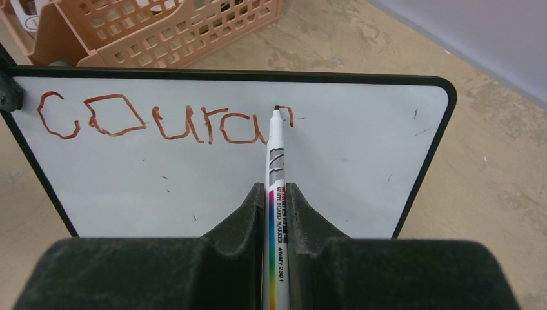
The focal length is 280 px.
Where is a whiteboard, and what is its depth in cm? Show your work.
Position in the image: (139, 182)
Opposite edges: (27, 152), (430, 159)
Size in pixels = sqrt((430 - 27)**2 + (159 - 152)**2) = 403 px
Real size ~ 29.4 cm
Distance from the camera = focal length * real size / size in pixels = 280 * 29.4 / 403 = 20.4 cm
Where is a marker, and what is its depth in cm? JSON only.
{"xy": [280, 265], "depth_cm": 10.6}
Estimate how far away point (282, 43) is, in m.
0.418
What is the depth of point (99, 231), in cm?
24.1
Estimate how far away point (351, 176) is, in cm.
22.3
